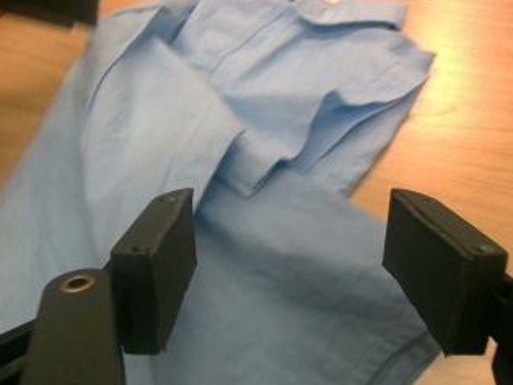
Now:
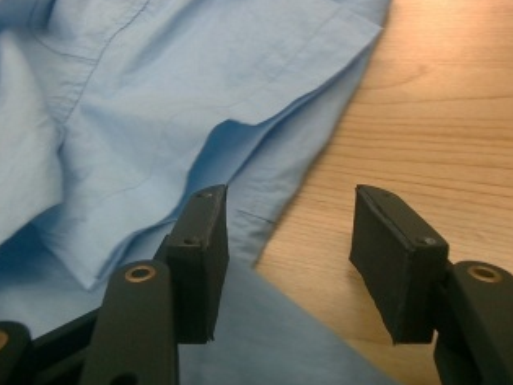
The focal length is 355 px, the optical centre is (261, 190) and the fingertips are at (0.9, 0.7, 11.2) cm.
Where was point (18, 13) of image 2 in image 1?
[160, 28]
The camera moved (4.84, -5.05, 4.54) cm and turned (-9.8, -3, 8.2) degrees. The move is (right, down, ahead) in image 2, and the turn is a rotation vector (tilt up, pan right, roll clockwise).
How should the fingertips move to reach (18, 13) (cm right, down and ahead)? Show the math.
Same point in image 1: (160, 28)
Lens distortion: small
Without the rotation = (160, 28) rotated by (9.8, 3, -8.2) degrees = (143, -32)
Shift in x = 143 - 18 = 125 px
Pixels from centre = 143 - 261 = -118 px
Depth = (focal length × move right - pixels from centre × move ahead) / shift = (355 × 4.84 - (-118) × 4.54) / 125 = (1718.2 - (-535.72)) / 125 = 2253.92 / 125 = 18.0 cm
Right of the camera = (x - centre x) × depth / focal length = (18 - 261) × 18.0 / 355 = -12.3 cm
Down from the camera = (y - centre y) × depth / focal length = (13 - 190) × 18.0 / 355 = -9.0 cm
From the fingertips = (right, down, depth) - fingertips = (-12.3, -9.0, 18.0) - (0.9, 0.7, 11.2) = (-13.2, -9.7, 6.8) cm
Between the fingers? no
